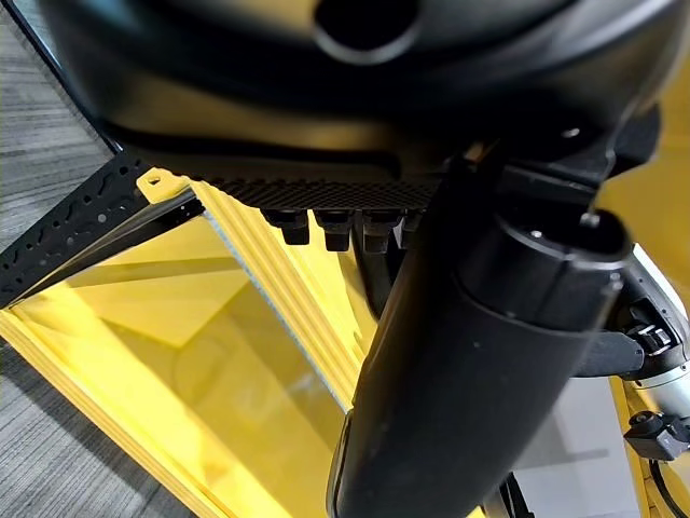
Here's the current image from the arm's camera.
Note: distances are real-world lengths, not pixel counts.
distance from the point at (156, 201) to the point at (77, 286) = 30 cm.
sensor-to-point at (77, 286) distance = 49 cm.
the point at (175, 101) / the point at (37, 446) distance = 72 cm.
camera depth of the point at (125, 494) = 57 cm.
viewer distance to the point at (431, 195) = 7 cm.
